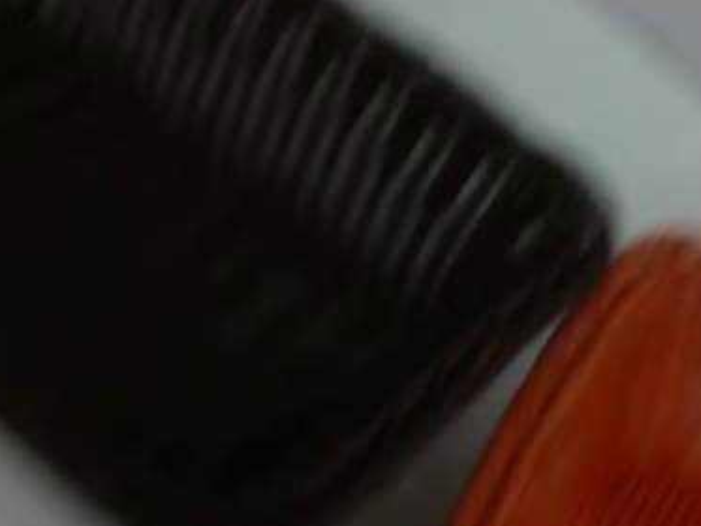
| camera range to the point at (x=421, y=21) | 51.8 centimetres |
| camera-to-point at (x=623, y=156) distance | 49.2 centimetres |
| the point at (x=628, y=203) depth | 47.9 centimetres |
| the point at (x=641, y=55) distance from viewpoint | 53.9 centimetres |
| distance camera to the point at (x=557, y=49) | 52.7 centimetres |
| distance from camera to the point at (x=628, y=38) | 54.3 centimetres |
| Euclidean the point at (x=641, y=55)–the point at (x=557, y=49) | 4.4 centimetres |
